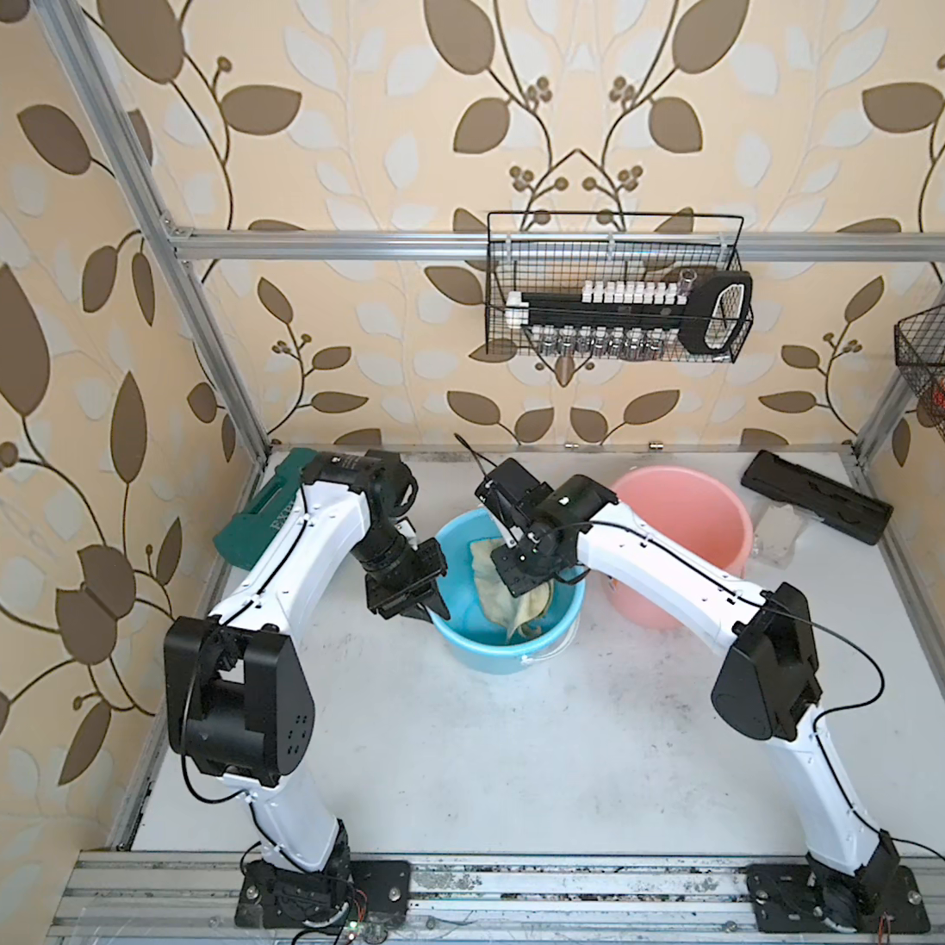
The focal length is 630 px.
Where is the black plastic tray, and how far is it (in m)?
(862, 517), 1.093 m
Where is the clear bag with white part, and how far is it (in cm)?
(774, 543), 103.9 cm
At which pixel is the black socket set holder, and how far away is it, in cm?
(708, 309), 84.7 cm
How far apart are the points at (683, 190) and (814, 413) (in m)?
0.529
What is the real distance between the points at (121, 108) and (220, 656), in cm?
75.6
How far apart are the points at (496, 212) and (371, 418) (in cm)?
47.5
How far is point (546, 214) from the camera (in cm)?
91.1
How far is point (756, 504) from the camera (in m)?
1.135
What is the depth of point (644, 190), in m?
0.883
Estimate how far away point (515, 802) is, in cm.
83.1
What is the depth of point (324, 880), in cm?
64.4
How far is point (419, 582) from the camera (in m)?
0.734
